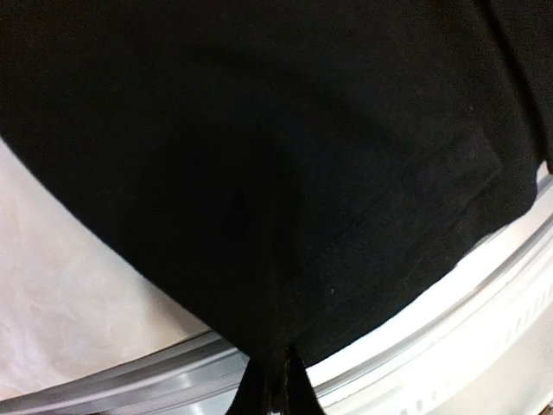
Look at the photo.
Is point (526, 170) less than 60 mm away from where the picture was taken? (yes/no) No.
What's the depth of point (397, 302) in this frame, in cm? ~10.1 cm.
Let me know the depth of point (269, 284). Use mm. ~87 mm.
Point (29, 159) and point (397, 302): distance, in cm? ~13.4 cm.
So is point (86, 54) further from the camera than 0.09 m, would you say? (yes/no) No.
